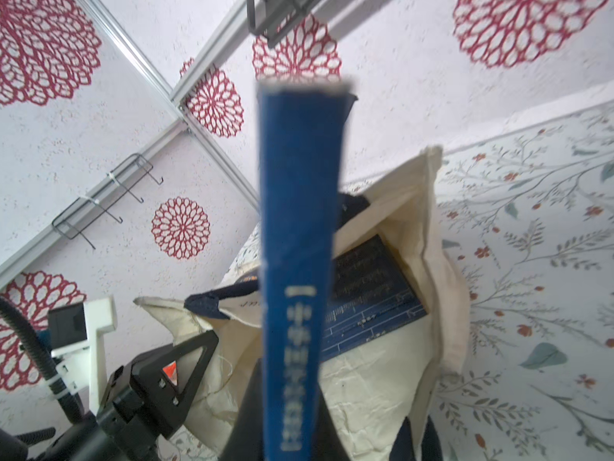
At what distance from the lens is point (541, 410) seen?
234mm

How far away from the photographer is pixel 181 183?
2.423 feet

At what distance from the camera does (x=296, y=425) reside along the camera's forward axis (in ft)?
0.191

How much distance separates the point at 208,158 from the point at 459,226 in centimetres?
71.7

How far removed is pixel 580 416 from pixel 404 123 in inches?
19.14

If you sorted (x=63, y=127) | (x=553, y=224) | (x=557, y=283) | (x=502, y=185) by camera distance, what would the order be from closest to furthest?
(x=557, y=283), (x=553, y=224), (x=502, y=185), (x=63, y=127)

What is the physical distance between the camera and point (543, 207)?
349 millimetres

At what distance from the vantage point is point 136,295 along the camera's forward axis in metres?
0.622

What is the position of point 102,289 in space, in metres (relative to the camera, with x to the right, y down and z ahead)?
(-0.484, 0.129, 0.573)

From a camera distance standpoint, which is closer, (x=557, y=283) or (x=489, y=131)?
(x=557, y=283)

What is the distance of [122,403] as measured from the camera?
197 mm

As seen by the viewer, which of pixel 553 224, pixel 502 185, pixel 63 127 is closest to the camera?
pixel 553 224

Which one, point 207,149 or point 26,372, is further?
point 207,149

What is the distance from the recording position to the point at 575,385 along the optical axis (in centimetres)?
23.4

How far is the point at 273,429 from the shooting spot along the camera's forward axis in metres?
0.058

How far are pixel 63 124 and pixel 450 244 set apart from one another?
819 mm

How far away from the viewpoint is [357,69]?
1.720 feet

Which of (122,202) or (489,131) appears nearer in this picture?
(489,131)

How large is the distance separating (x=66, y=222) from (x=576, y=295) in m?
0.819

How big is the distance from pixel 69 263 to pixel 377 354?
2.137 feet

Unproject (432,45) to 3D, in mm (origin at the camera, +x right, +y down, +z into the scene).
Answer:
(210, -294, 457)

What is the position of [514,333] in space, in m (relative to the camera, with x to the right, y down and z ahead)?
(0.202, 0.095, 0.278)

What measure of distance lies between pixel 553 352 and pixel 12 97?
942 mm
